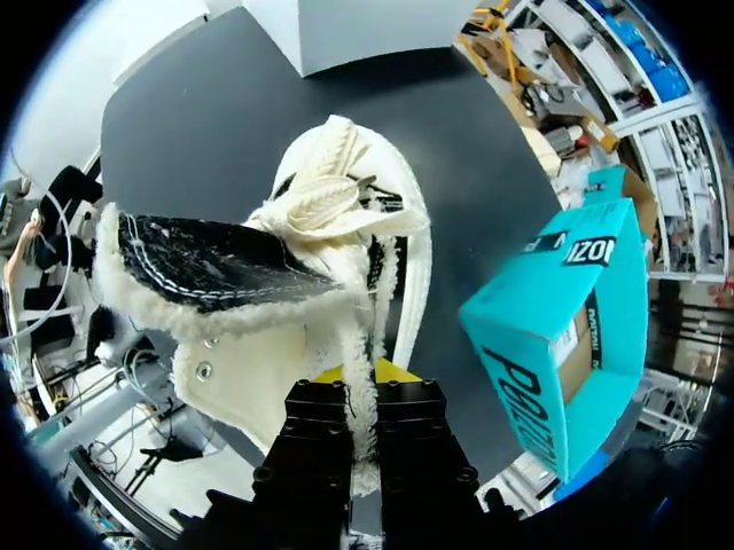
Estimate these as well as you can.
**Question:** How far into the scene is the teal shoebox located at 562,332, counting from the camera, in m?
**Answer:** 0.139 m

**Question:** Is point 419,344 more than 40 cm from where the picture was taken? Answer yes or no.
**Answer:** no

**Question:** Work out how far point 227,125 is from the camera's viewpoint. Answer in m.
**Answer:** 0.241 m

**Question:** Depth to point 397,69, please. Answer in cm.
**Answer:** 27.4 cm

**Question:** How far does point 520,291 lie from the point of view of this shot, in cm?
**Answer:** 22.5 cm

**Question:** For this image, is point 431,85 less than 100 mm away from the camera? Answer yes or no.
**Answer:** no

